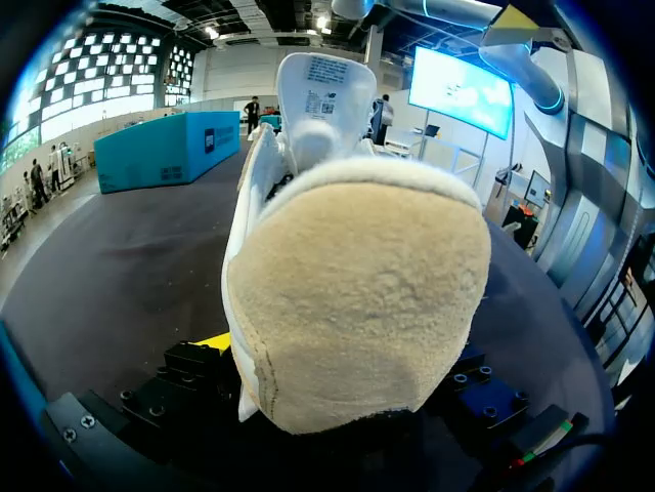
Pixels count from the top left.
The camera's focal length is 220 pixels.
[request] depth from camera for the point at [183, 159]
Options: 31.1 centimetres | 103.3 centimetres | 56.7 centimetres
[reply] 31.1 centimetres
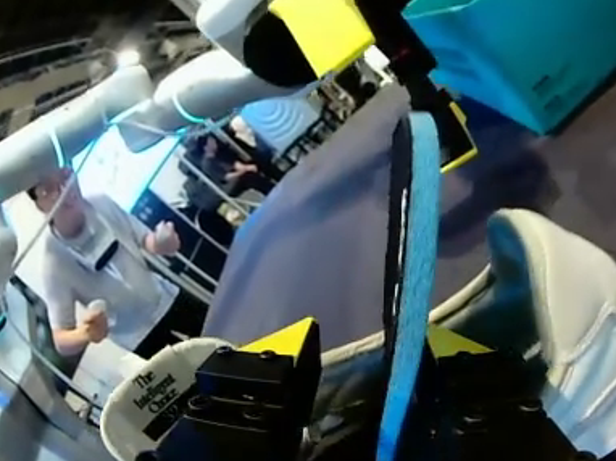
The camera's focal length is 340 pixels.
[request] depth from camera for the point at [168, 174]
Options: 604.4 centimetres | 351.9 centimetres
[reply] 351.9 centimetres
